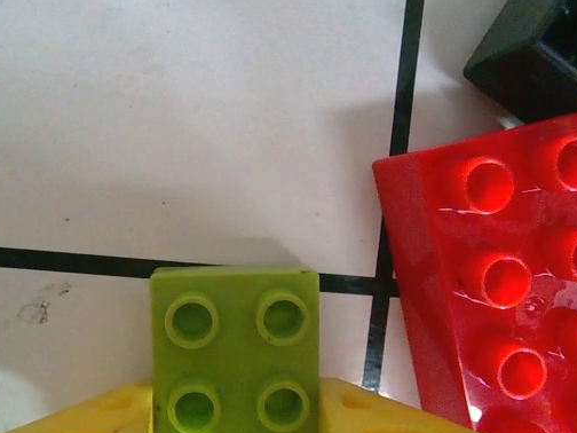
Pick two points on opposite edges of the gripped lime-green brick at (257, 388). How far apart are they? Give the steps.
Actual span: about 3.0 cm
Opposite edges: (153, 388), (317, 388)
Span in pixels = 317 - 153 = 164 px
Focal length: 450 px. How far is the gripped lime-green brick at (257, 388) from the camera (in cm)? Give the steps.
Depth = focal length * actual span / span in pixels = 450 * 3.0 / 164 = 8.2 cm
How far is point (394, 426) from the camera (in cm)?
7.1
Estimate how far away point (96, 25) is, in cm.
8.7
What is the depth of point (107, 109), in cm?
8.9
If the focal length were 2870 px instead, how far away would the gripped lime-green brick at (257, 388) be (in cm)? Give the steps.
Depth = focal length * actual span / span in pixels = 2870 * 3.0 / 164 = 52.5 cm
